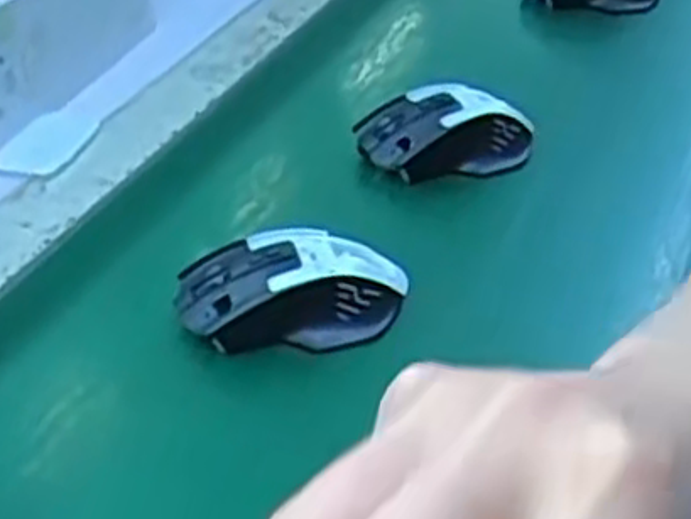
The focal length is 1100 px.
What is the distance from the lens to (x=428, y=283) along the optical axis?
67.1 centimetres

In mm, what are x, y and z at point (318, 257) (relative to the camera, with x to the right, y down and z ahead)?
(-13, -1, 556)

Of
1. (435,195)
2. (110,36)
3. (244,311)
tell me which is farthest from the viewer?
(110,36)

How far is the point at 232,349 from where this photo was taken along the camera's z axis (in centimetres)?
54.5

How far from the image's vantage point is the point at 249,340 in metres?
0.54

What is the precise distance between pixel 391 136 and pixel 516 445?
0.52 meters

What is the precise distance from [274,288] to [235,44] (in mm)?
349

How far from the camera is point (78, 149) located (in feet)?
2.38

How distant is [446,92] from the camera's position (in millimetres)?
688

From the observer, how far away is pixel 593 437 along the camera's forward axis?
6.87 inches

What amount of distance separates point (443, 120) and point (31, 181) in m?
0.25

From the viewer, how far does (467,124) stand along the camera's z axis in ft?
2.18

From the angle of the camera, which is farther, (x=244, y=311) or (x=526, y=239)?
(x=526, y=239)

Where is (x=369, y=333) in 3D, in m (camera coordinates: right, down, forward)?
(0.012, 0.038, 0.558)

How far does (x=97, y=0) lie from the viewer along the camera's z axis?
77.1 centimetres

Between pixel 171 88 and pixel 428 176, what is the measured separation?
0.719ft

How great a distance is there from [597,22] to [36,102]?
0.42 meters

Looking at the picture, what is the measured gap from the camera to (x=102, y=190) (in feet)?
2.22

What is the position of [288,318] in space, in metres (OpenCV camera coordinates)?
(-0.027, 0.029, 0.542)

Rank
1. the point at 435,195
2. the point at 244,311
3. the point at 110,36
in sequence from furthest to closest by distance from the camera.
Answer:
the point at 110,36, the point at 435,195, the point at 244,311

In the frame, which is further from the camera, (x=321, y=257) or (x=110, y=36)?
(x=110, y=36)

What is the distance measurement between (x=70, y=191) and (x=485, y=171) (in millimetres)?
248
